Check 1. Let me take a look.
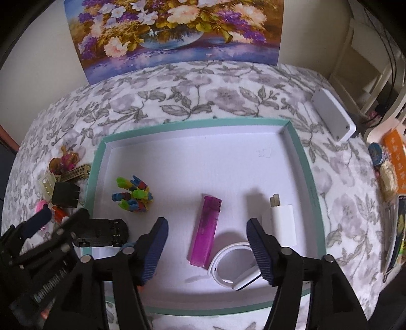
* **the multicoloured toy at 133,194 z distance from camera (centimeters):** 15.1
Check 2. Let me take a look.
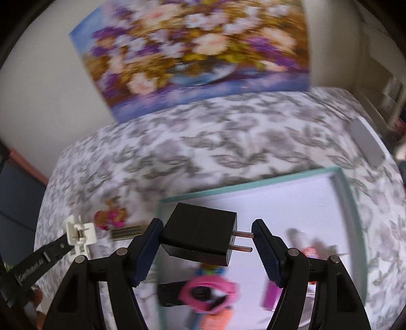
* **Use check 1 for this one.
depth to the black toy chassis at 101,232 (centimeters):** 14.3
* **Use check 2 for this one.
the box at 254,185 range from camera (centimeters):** 20.8
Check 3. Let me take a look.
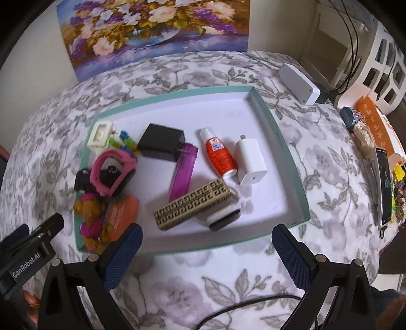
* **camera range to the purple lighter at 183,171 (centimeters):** 19.1
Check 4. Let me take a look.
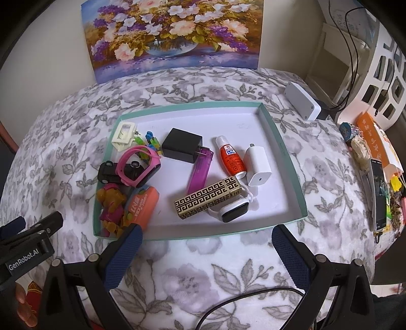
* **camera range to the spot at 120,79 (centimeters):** 40.6
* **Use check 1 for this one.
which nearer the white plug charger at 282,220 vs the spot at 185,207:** white plug charger at 282,220
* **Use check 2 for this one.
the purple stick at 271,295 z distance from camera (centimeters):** 14.2
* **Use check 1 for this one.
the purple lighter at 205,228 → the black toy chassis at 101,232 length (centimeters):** 12.2
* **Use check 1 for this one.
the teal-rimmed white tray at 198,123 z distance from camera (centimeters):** 20.3
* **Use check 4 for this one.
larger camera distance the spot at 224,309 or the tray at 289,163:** tray at 289,163
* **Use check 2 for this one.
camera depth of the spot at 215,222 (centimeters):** 11.1
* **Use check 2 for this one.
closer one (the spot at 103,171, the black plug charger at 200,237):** black plug charger at 200,237
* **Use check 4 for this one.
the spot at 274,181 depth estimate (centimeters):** 22.6
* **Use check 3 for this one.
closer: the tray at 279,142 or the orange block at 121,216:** orange block
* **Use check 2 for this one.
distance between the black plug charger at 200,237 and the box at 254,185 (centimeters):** 13.0
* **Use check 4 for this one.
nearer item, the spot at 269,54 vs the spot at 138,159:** spot at 138,159
